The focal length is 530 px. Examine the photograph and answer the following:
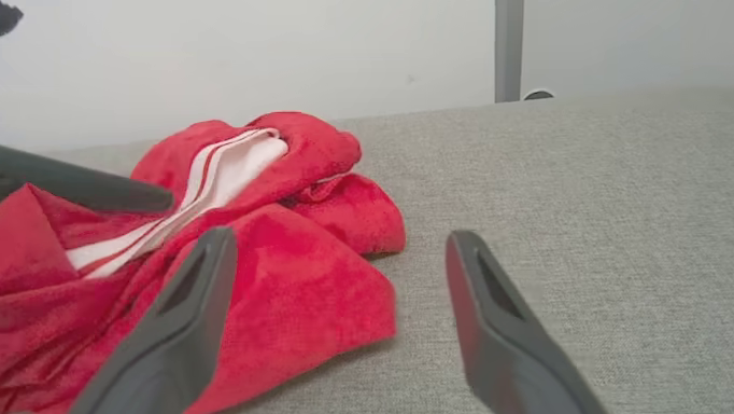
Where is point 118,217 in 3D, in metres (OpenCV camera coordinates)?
(-0.120, 0.005, 0.251)

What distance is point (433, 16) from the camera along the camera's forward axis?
0.60 m

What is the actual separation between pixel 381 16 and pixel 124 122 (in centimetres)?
35.5

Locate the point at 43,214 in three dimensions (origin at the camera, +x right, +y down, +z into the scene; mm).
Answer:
(-134, 3, 213)

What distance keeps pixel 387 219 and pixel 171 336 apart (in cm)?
19.4

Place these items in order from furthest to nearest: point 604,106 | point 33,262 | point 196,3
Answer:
point 196,3 > point 604,106 > point 33,262

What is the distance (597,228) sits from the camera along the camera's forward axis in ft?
0.95

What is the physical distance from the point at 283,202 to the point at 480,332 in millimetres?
195

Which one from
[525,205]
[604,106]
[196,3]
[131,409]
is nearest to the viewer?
[131,409]

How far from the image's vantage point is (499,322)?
0.09m

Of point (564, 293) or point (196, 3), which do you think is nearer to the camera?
point (564, 293)

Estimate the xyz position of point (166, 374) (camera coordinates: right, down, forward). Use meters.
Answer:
(-0.029, 0.024, 0.077)

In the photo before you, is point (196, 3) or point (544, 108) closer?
point (544, 108)

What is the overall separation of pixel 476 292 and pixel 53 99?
2.324 ft

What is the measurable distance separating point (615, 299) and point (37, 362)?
0.24m

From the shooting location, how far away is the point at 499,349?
0.08m

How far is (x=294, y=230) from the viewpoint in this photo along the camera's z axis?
0.23 metres

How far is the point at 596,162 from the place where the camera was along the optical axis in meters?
0.34

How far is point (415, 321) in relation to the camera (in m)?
0.25

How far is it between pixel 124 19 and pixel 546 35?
0.50 meters

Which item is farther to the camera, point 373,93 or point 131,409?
point 373,93

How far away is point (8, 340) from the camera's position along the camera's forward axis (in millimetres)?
192

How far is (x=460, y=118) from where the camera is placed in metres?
0.42
